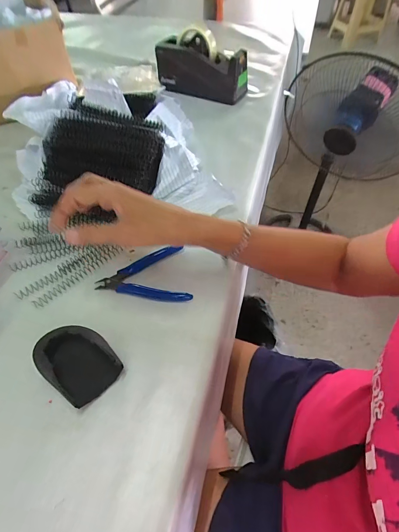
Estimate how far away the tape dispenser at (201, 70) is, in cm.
68.6
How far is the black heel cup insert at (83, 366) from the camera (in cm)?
33.0
